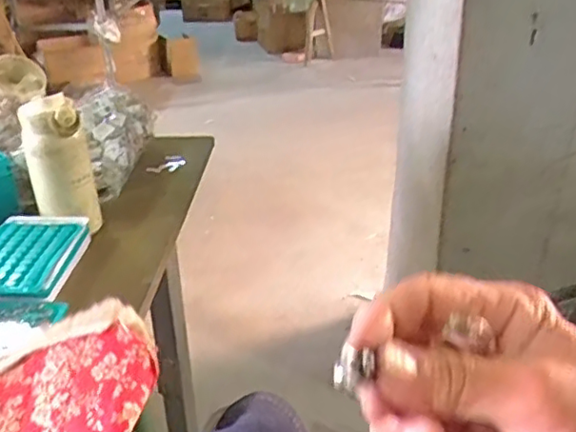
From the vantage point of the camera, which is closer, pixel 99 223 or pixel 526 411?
pixel 526 411

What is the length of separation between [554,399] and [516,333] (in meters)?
0.031

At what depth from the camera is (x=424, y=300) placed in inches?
9.77

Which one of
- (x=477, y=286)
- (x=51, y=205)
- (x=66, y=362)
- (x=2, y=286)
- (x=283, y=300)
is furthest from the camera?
(x=283, y=300)

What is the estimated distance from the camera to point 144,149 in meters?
0.905

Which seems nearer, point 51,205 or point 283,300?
point 51,205

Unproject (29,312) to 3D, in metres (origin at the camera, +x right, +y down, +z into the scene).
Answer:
(-0.242, 0.091, 0.575)

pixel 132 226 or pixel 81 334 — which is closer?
pixel 81 334

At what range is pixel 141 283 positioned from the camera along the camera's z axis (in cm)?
64.4

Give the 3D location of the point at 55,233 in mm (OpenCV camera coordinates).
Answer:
(-248, 19, 655)

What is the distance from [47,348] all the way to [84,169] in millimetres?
291

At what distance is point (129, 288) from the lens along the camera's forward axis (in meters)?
0.641

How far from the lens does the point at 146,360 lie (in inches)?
15.54

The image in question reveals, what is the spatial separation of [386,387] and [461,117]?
37.07 inches

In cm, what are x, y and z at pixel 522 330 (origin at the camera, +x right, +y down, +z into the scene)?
(9.1, 4.5, 24.6)

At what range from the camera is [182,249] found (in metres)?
2.102

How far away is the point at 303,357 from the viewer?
154.4 cm

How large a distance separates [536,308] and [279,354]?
1338 millimetres

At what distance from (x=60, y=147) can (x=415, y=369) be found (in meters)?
0.545

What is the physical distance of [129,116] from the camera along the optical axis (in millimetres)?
887

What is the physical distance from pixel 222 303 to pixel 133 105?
1.090 metres

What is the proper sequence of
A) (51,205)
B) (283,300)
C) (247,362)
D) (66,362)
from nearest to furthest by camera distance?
(66,362) < (51,205) < (247,362) < (283,300)

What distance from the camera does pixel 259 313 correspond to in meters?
1.877
